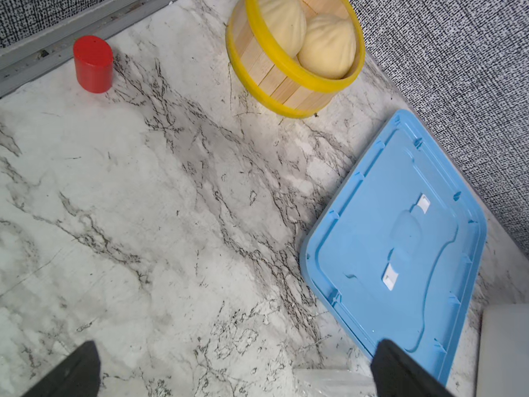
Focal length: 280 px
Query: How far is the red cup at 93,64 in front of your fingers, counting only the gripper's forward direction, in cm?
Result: Still 19.0 cm.
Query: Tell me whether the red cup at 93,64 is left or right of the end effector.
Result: Hmm, left.
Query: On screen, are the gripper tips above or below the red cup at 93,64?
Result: The gripper tips appear below the red cup at 93,64 in the picture.
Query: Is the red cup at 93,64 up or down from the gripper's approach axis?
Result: You'd move up.
